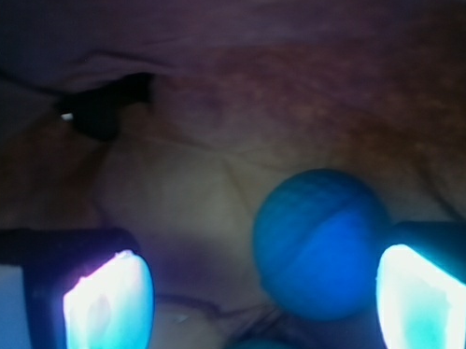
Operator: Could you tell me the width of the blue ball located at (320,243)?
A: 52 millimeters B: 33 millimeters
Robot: B
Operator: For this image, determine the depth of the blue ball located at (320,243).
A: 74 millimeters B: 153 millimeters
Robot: A
